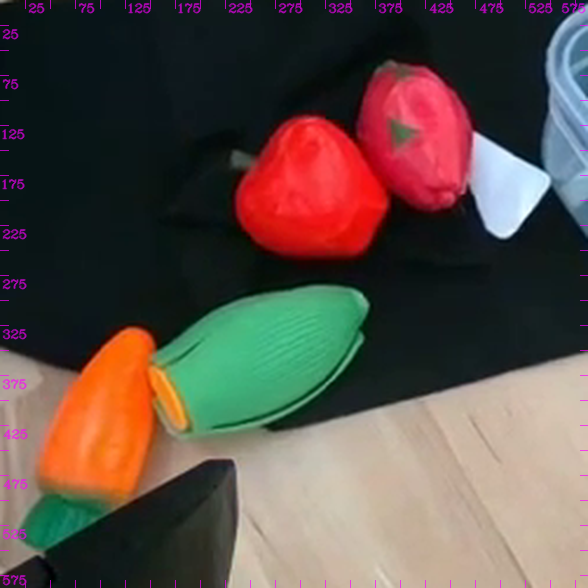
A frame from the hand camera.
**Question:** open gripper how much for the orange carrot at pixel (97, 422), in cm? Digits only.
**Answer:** 3.7

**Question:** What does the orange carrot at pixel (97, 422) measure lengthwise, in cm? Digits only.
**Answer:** 6.7

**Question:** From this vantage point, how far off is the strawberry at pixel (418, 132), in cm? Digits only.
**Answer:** 30.4

